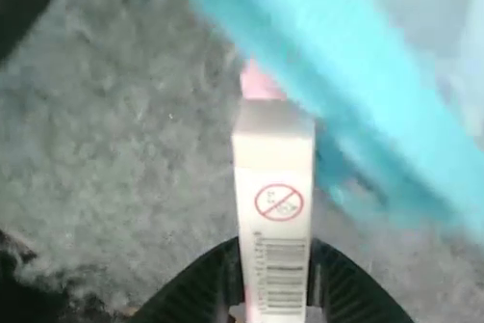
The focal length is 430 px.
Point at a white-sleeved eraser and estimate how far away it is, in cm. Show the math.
Location: (274, 230)
Edges: (236, 197), (312, 197)
Apparent span = 312 - 236 = 76 px
Real span ~ 1.8 cm
Distance from the camera = focal length * real span / apparent span = 430 * 1.8 / 76 = 10.2 cm
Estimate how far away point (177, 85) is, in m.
0.183
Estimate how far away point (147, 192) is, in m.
0.211
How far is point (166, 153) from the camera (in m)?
0.199
